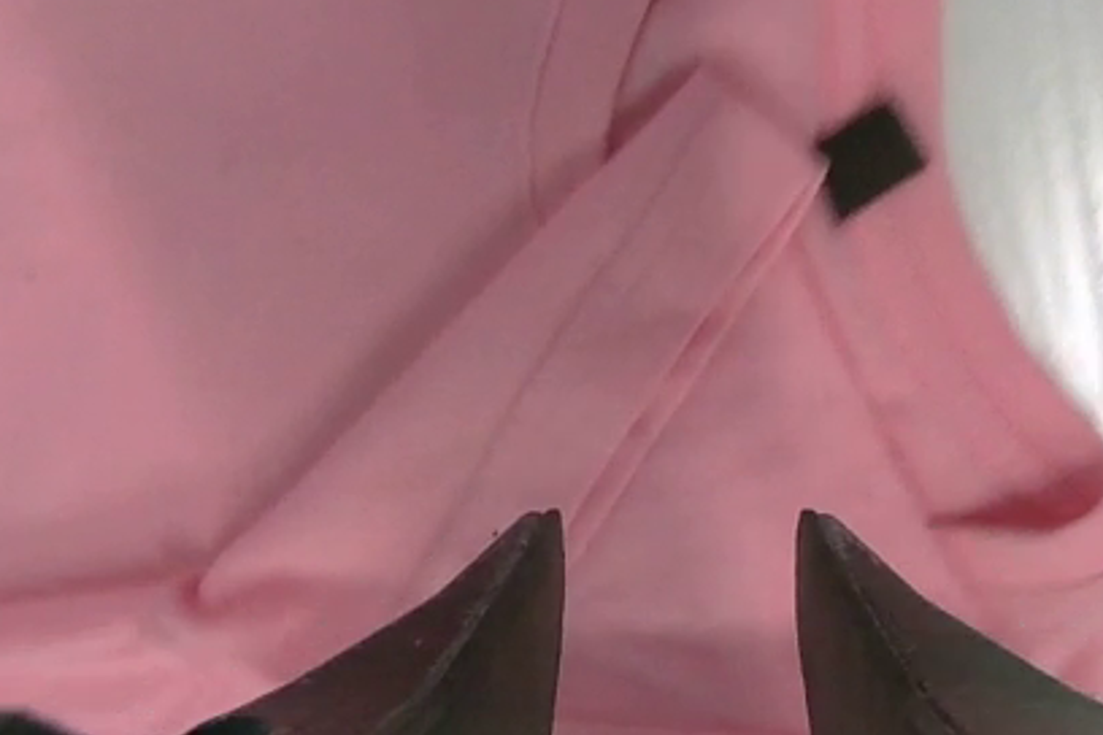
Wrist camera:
true width of the dark label (m) ... 0.020
